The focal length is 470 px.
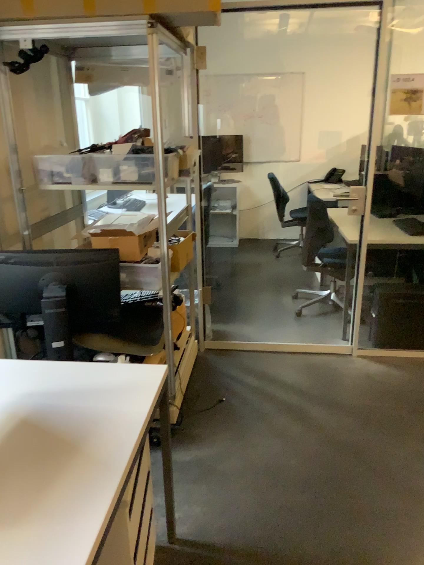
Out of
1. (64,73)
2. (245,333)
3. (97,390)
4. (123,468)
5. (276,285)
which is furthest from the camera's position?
(276,285)

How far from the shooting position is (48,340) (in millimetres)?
2072

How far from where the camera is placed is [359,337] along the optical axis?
306 cm

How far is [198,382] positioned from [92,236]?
3.67ft

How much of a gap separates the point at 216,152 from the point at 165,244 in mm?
757

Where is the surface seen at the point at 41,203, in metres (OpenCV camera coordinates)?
(-0.91, -0.39, 2.51)

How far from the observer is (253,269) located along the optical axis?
4.93 meters

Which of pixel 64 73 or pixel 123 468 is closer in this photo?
pixel 123 468

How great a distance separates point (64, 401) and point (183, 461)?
3.29ft

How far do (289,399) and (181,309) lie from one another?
34.1 inches

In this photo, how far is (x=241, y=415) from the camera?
2504 millimetres

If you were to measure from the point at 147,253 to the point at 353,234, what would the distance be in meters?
1.41

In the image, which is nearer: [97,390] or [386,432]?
[97,390]

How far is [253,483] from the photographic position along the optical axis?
2.01 m

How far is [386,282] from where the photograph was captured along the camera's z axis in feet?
10.2

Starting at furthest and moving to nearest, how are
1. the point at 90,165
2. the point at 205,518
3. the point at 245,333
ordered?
1. the point at 245,333
2. the point at 90,165
3. the point at 205,518

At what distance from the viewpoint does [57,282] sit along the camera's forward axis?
204cm

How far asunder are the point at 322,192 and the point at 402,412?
62.9 inches

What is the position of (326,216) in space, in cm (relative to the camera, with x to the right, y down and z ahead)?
(82, -43, 333)

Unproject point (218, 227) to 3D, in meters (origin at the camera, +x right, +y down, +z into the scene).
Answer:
(0.05, -0.31, 2.99)

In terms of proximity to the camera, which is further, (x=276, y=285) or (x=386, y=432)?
(x=276, y=285)

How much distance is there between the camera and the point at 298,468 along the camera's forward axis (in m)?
2.10

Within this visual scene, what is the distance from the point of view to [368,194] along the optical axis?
8.64ft
